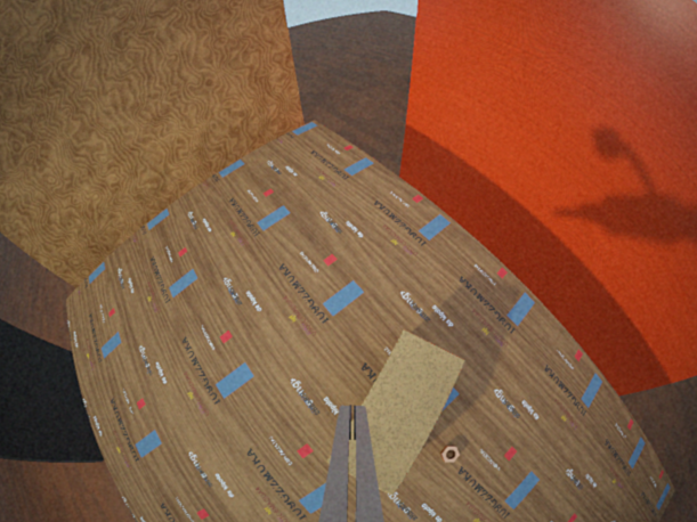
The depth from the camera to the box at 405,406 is 18.9 centimetres.
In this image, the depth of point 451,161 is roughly 64.8 centimetres.
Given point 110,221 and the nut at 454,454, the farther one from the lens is point 110,221.
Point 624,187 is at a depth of 30.3 centimetres.
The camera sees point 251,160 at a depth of 43.9 centimetres.
